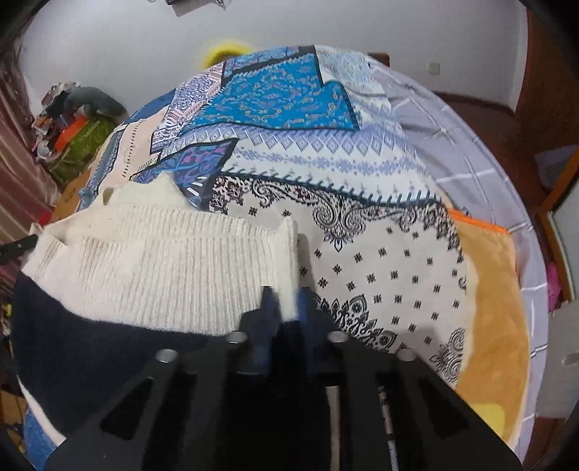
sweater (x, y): 152,268
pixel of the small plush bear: Not in frame
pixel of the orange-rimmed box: Not in the image
